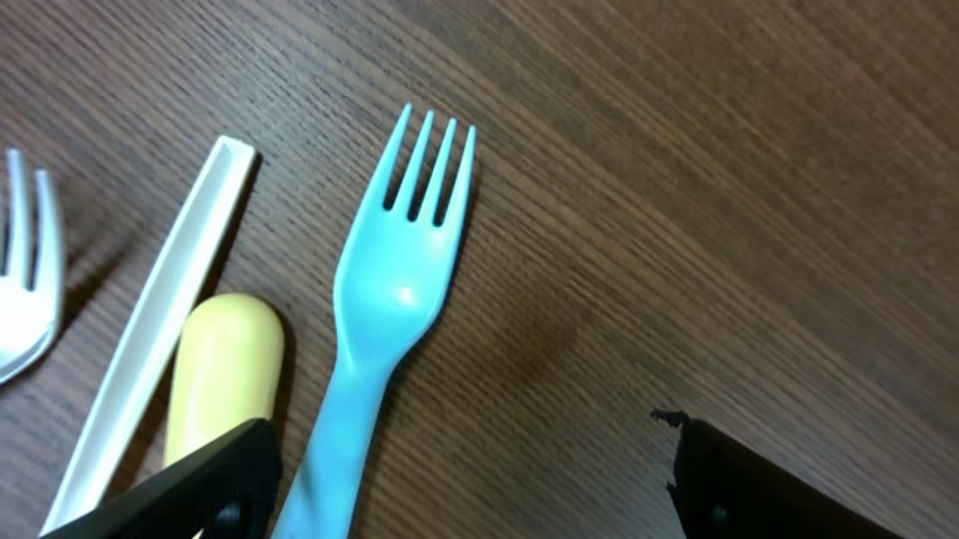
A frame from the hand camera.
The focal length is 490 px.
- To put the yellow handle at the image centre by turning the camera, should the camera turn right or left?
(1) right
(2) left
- 2
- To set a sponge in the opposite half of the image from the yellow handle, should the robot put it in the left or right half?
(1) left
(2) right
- 2
